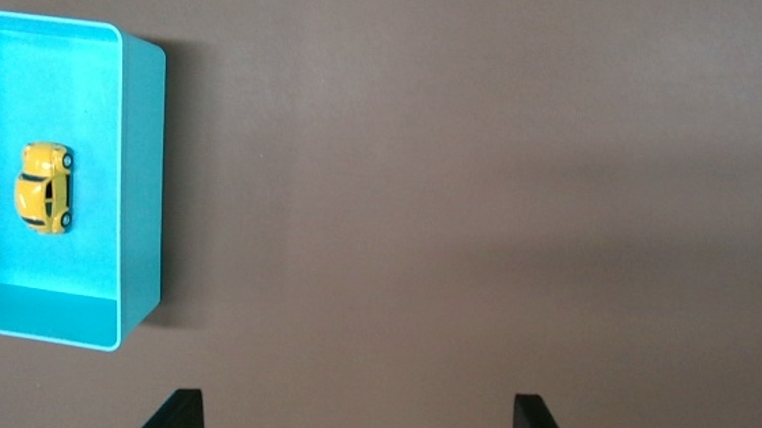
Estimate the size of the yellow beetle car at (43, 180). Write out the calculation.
Actual size ≈ 10.1 cm
Endpoints: (42, 233), (44, 143)
Apparent size = sqrt((44 - 42)^2 + (233 - 143)^2) = 90 px
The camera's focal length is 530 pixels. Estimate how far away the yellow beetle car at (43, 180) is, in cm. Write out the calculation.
Distance from the camera = focal length * actual size / apparent size = 530 * 10.1 / 90 = 59.5 cm
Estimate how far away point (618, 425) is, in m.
0.623
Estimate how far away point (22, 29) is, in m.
0.560
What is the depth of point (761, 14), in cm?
51.8
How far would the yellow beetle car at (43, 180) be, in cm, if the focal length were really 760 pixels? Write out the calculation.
Distance from the camera = focal length * actual size / apparent size = 760 * 10.1 / 90 = 85.3 cm
